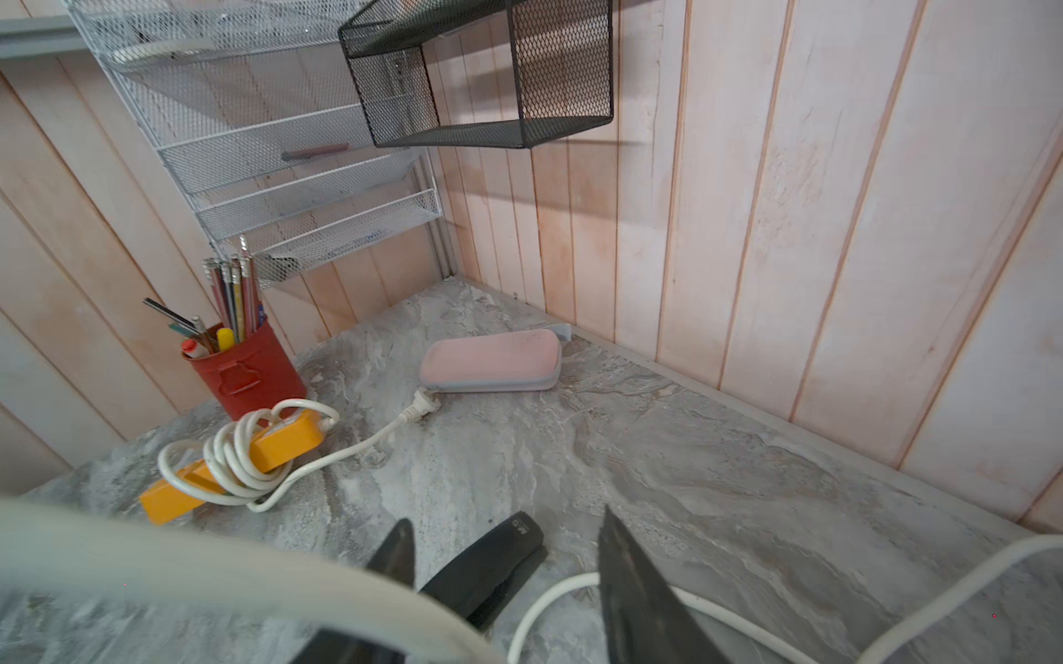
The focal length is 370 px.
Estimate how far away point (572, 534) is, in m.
0.300
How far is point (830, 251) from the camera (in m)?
0.296
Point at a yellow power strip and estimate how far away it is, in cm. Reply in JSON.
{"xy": [293, 436], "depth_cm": 37.8}
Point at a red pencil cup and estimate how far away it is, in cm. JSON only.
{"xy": [249, 377], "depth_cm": 44.6}
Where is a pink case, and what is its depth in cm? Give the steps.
Pixel: (515, 361)
Edges: (422, 363), (561, 358)
Size in pixels = √((561 − 422)² + (363 − 358)²) = 139 px
Actual size ≈ 17.2 cm
Distance = focal length × actual size ÷ size in pixels = 370 × 17.2 ÷ 139 = 45.8 cm
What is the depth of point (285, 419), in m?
0.403
